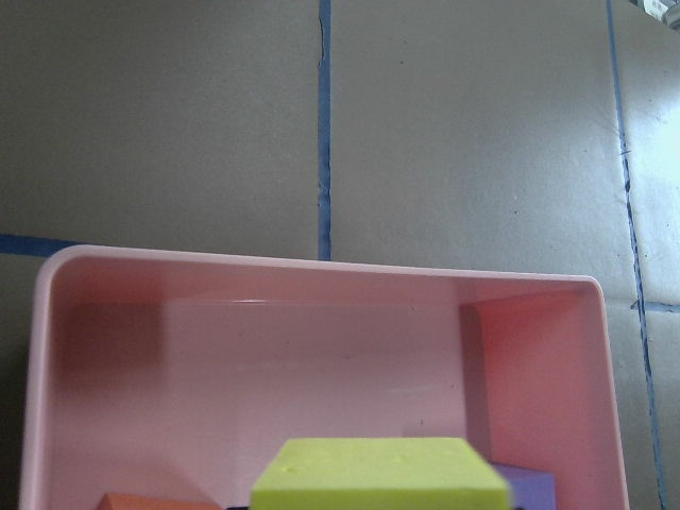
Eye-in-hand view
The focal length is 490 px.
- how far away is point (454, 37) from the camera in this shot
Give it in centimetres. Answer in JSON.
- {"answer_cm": 45.8}
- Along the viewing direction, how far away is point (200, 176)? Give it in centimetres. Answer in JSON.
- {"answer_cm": 31.3}
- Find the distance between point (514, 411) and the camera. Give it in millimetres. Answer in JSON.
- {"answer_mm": 374}
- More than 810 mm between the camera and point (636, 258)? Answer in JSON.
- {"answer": false}
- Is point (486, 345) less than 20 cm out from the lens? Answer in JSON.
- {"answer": false}
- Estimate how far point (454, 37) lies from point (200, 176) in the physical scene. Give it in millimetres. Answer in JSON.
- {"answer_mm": 287}
